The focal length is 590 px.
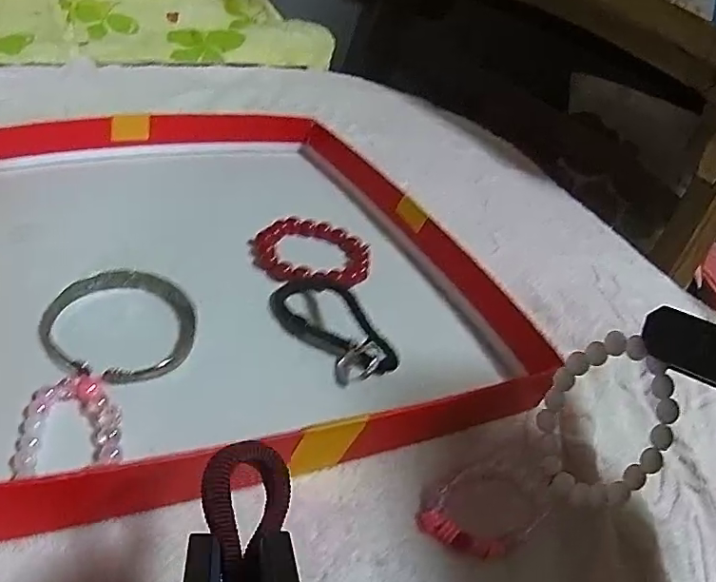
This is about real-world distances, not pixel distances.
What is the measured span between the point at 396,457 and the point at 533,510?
6.4 centimetres

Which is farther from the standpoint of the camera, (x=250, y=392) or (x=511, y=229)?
(x=511, y=229)

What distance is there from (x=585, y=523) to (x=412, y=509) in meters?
0.086

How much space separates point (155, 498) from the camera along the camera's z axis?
167 millimetres

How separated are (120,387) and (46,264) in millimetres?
89

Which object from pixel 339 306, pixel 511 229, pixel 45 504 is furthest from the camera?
pixel 511 229

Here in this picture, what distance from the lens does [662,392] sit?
0.634ft

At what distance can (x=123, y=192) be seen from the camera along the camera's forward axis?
12.50 inches

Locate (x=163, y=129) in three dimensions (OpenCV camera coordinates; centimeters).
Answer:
(-12.6, -11.3, 37.0)

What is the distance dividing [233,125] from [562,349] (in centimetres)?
26.4

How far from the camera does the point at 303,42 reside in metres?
0.722

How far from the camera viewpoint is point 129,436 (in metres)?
0.187

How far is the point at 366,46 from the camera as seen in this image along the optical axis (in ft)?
3.780

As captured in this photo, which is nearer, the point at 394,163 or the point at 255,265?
the point at 255,265

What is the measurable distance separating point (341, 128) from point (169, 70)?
0.207m

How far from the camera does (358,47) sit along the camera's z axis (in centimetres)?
115.7

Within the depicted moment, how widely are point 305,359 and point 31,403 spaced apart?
115 millimetres

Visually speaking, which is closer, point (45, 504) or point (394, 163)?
point (45, 504)

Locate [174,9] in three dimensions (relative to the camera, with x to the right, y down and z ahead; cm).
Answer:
(-22.5, -39.8, 71.0)

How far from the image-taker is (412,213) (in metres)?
0.355

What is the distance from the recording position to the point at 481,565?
0.197m

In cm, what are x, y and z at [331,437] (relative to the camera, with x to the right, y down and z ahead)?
(-0.8, 4.9, 19.2)

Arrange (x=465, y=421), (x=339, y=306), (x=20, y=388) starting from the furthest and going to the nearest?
(x=339, y=306) → (x=465, y=421) → (x=20, y=388)
